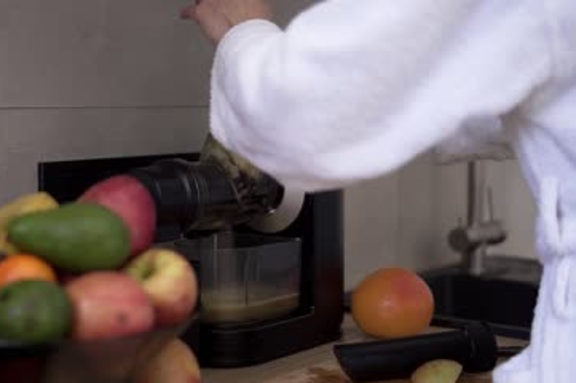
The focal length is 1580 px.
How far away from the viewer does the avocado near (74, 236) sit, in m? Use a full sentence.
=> In camera coordinates, the avocado near (74, 236) has a depth of 1.40 m.
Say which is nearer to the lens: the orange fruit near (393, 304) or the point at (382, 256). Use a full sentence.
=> Between the point at (382, 256) and the orange fruit near (393, 304), the nearer to the camera turns out to be the orange fruit near (393, 304).
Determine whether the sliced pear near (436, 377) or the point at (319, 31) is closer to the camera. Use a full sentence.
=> Of the sliced pear near (436, 377) and the point at (319, 31), the camera is closer to the point at (319, 31).
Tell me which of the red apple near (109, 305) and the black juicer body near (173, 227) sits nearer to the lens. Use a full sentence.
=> Of the black juicer body near (173, 227) and the red apple near (109, 305), the one nearer the lens is the red apple.
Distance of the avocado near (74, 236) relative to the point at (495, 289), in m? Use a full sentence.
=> The distance from the point at (495, 289) to the avocado near (74, 236) is 1.43 m.
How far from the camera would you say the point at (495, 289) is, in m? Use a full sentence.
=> The range from the camera to the point at (495, 289) is 2.69 m.
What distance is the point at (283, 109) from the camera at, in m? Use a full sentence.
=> Along the camera's viewing axis, the point at (283, 109) is 1.50 m out.
